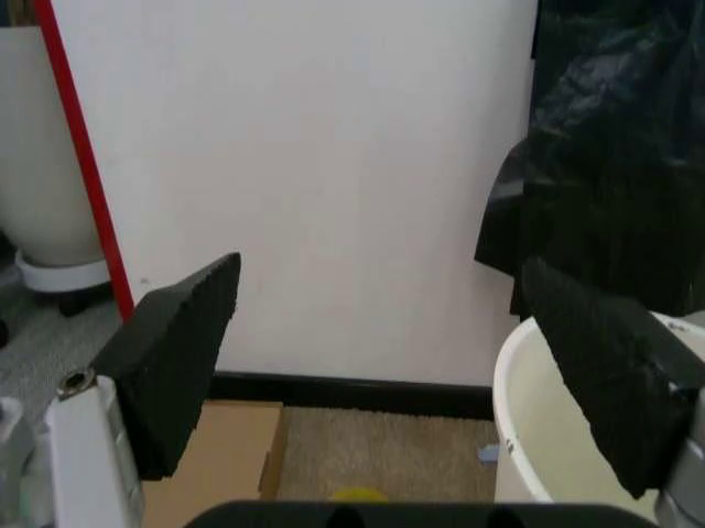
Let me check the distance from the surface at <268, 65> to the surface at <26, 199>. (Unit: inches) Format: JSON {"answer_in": 25.2}
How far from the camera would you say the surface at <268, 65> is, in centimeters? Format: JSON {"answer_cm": 42.7}
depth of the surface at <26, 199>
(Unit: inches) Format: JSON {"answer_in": 28.3}
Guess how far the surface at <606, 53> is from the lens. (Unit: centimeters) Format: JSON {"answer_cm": 36.2}
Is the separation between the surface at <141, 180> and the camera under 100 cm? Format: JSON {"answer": true}
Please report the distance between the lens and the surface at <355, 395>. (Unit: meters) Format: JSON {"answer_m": 0.552}
